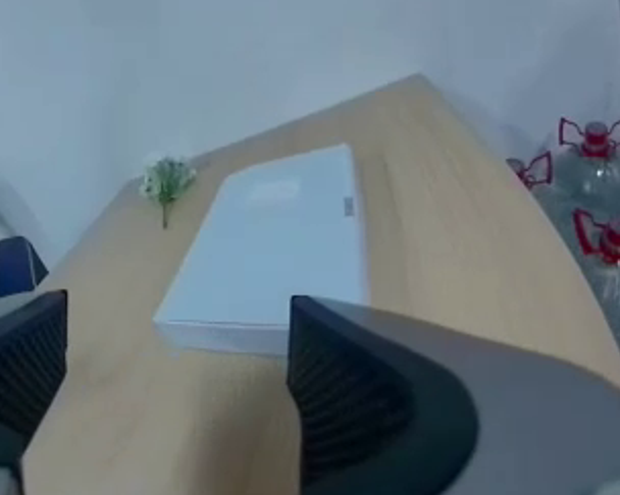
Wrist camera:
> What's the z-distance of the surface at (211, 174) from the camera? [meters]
0.831
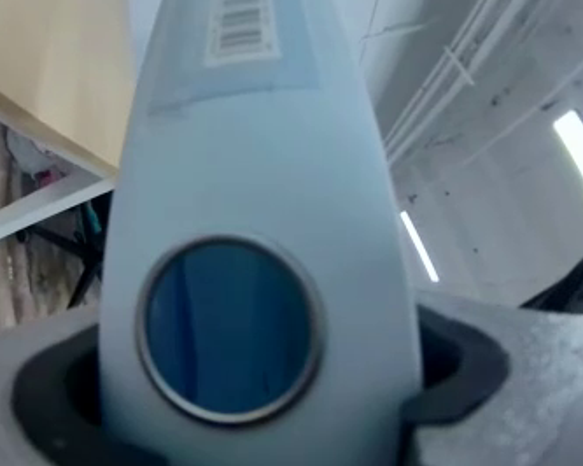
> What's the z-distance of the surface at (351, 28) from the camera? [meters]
1.666
